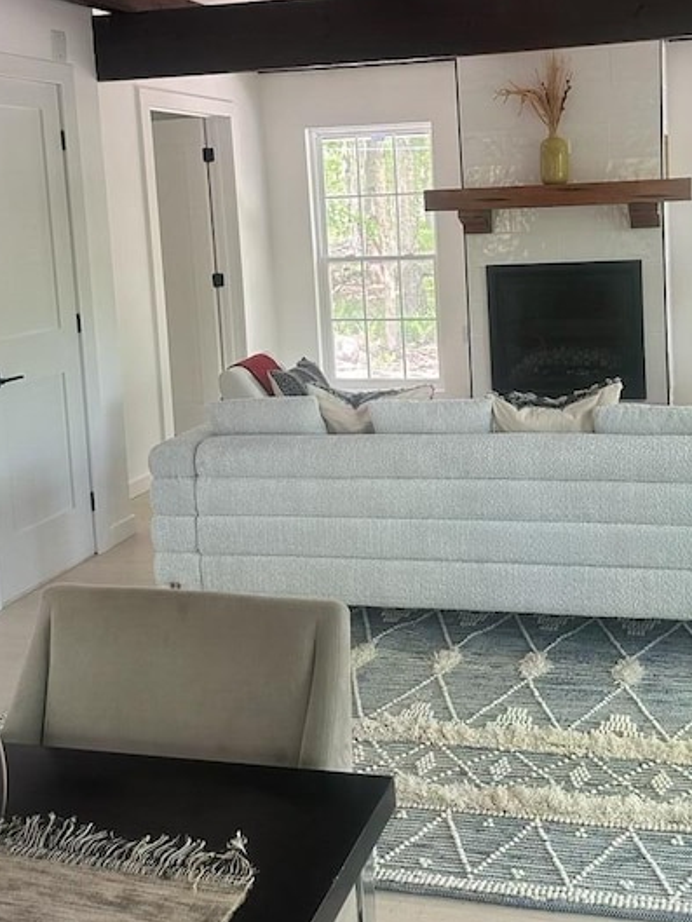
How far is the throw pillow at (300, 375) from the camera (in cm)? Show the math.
Edges: (272, 381), (328, 381)
True size ≈ 26.9 cm
Apparent size = 328 - 272 = 56 px
Focal length ≈ 1030 px
Distance = focal length · true size / apparent size = 1030 · 26.9 / 56 = 494.8 cm
